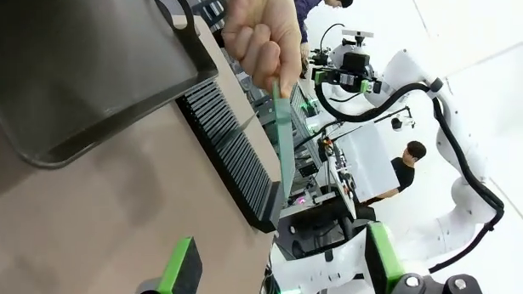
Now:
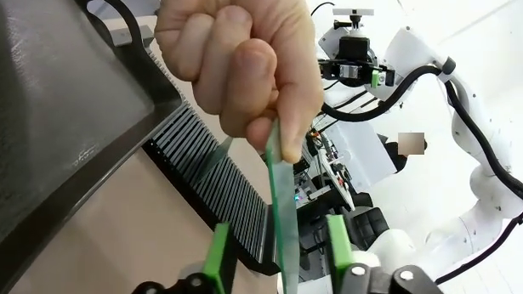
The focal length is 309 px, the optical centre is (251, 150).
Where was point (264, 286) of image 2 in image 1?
[260, 243]
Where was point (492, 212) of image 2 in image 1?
[464, 215]
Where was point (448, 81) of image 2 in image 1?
[435, 98]
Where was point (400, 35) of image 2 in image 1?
[398, 56]
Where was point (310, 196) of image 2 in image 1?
[315, 200]
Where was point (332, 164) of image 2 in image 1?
[339, 171]
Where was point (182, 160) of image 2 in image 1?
[211, 129]
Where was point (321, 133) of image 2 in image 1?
[334, 142]
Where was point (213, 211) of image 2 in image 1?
[229, 171]
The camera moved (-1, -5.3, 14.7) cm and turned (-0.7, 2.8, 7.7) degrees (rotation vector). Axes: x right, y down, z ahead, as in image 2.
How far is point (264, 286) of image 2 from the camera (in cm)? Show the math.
Same point in image 1: (260, 243)
Lens distortion: too large to triangulate
Estimated depth ~ 52.3 cm
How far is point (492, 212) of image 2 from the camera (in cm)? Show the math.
Same point in image 1: (464, 215)
Lens distortion: too large to triangulate
Estimated depth ~ 56.1 cm
